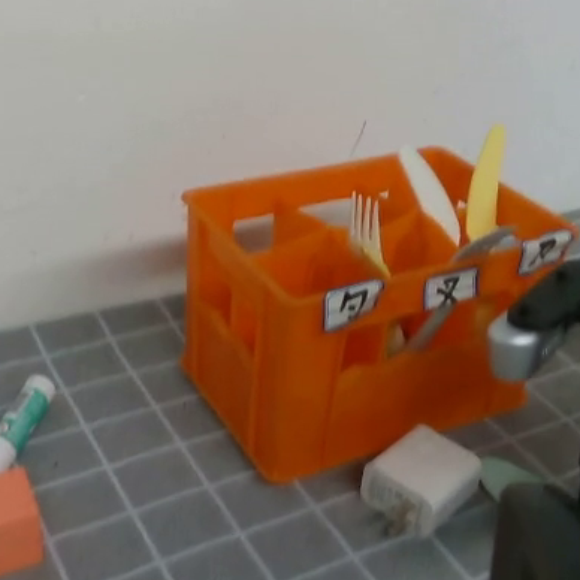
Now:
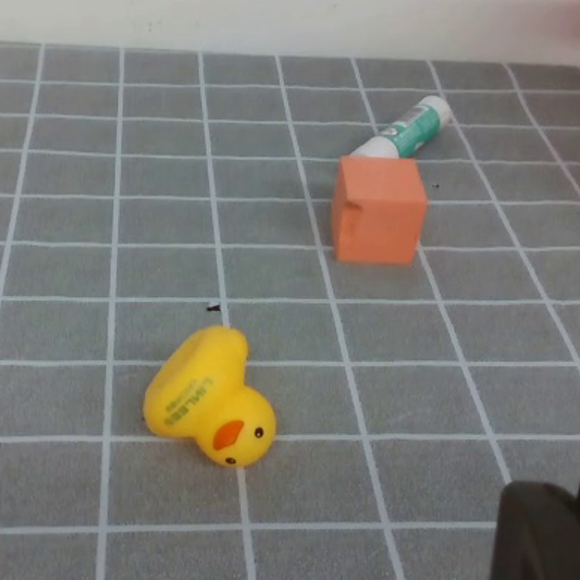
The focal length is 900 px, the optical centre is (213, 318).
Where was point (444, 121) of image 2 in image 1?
[51, 394]
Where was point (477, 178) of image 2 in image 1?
[89, 444]
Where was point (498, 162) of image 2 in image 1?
[104, 420]
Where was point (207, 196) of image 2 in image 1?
out of view
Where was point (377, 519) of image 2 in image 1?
out of view
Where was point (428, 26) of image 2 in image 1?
[22, 295]
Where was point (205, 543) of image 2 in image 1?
out of view
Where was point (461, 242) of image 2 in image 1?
[83, 521]
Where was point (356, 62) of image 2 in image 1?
out of view
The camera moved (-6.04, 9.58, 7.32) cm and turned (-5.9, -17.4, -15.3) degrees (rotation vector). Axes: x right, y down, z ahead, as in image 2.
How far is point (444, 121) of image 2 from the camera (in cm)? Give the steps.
Match in image 1: (51, 394)
Lens distortion: small
With the camera's turn undone = (51, 394) rotated by (5.9, 17.4, 15.3) degrees = (322, 293)
Disparity in y = 293 − 121 = 172 px
Pixels from centre = 293 − 318 = -25 px
Depth = (focal length × move down − pixels from centre × move ahead) / disparity = (900 × 9.58 − (-25) × 7.32) / 172 = (8622 − (-183)) / 172 = 8805 / 172 = 51.2 cm
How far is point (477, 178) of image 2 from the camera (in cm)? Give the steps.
Match in image 1: (89, 444)
Lens distortion: small
With the camera's turn undone = (89, 444) rotated by (5.9, 17.4, 15.3) degrees = (345, 351)
Disparity in y = 351 − 178 = 173 px
Pixels from centre = 351 − 318 = 33 px
Depth = (focal length × move down − pixels from centre × move ahead) / disparity = (900 × 9.58 − 33 × 7.32) / 173 = (8622 − 241.56) / 173 = 8380.44 / 173 = 48.4 cm
